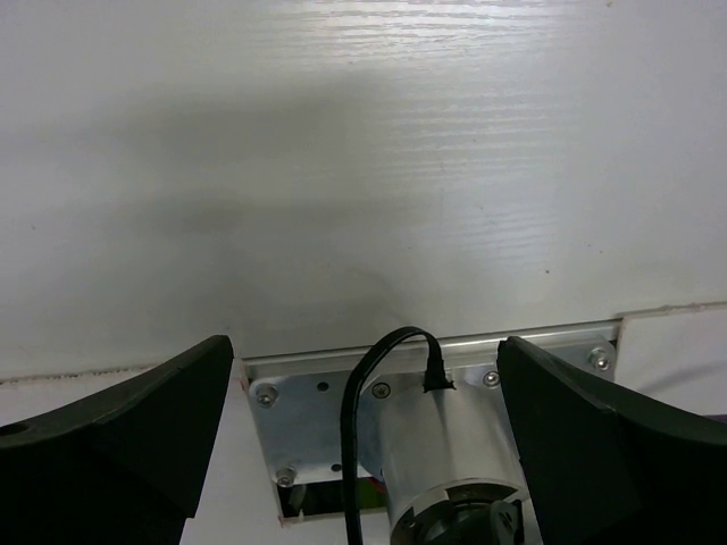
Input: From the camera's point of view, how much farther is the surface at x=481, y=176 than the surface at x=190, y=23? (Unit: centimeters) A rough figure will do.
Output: 3
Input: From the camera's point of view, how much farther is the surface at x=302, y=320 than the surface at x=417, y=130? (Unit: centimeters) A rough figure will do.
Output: 4
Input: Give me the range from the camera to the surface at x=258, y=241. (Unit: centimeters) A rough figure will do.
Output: 21
